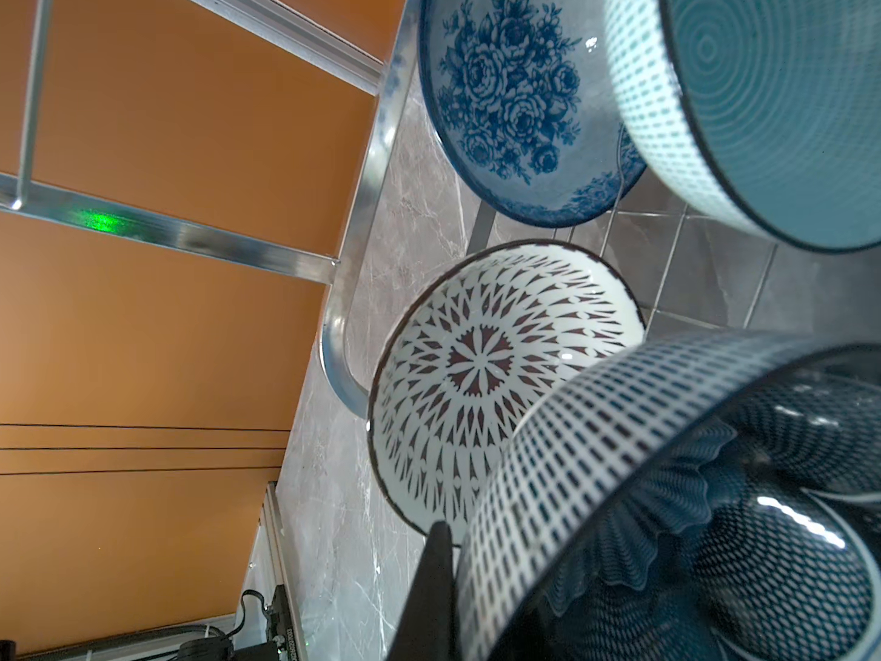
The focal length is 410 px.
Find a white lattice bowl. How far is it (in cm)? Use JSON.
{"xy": [532, 310], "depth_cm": 17.6}
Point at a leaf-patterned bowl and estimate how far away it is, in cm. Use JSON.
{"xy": [515, 85], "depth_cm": 17.9}
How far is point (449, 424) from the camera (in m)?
0.17
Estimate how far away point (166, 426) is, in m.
0.67
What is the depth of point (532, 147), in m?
0.19
